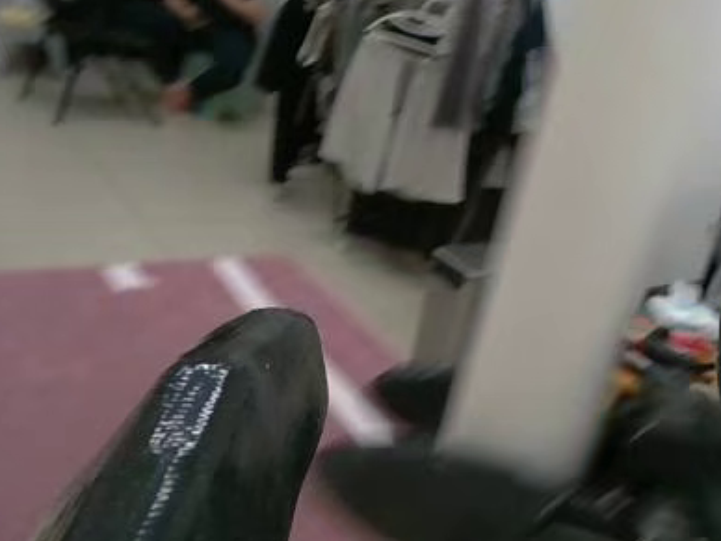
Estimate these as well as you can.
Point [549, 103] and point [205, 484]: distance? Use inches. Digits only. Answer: 5.1
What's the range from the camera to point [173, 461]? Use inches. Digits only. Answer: 2.6
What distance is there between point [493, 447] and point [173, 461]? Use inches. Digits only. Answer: 4.7
